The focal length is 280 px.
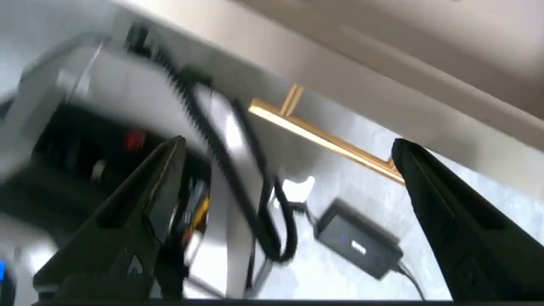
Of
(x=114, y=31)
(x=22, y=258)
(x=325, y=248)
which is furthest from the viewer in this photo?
(x=325, y=248)

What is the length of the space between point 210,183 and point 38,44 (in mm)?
544

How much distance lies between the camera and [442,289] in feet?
2.46

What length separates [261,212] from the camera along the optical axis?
1.549ft

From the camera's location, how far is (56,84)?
0.43m

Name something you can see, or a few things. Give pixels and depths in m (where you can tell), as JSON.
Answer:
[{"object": "gold bar handle", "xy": [328, 137]}, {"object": "small black box", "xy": [357, 242], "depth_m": 0.700}]

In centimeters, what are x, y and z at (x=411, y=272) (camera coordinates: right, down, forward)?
(38.9, 33.1, 74.9)

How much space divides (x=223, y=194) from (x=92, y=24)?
0.48 metres

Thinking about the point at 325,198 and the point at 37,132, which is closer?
the point at 37,132

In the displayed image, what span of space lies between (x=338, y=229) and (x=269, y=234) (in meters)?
0.28

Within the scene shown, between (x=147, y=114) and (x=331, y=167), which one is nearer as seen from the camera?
(x=147, y=114)

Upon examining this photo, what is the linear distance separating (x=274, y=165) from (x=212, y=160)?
0.28 m

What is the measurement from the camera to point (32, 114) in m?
0.43

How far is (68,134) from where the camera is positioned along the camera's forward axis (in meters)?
0.45

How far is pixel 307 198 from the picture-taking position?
712 mm

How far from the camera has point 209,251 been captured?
18.50 inches

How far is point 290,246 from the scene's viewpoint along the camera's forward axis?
516 mm

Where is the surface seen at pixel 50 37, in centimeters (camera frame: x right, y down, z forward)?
(-49.0, -25.4, 61.2)
